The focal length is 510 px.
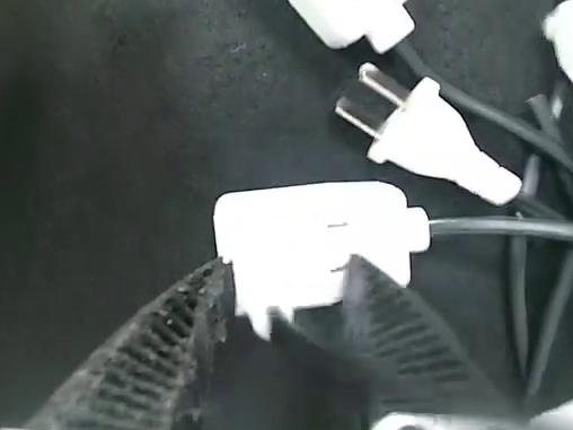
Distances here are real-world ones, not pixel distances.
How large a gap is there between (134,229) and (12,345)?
4.6 centimetres

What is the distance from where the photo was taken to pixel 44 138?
140 millimetres

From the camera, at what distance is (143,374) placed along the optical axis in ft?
0.30

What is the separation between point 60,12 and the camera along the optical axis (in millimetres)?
139

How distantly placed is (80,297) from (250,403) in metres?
0.06

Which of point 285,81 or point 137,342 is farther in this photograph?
point 285,81

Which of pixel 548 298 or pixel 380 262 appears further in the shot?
pixel 548 298

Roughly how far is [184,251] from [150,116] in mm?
39

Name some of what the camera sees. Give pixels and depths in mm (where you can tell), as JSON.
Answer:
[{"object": "black cords", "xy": [560, 284]}, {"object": "loose plug", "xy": [424, 137], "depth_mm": 134}, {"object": "white socket block", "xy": [311, 233], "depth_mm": 128}]

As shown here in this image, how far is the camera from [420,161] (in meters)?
0.14

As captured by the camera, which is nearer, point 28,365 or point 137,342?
point 137,342

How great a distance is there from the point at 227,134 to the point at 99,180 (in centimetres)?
3.7

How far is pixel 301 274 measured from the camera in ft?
0.42

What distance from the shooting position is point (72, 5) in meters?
0.14

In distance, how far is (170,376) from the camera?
92 millimetres

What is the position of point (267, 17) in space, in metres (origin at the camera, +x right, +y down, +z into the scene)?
(-0.005, -0.055, 0.143)

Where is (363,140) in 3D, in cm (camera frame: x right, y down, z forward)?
(2.2, -2.1, 14.7)

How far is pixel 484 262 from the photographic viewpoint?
5.97 inches
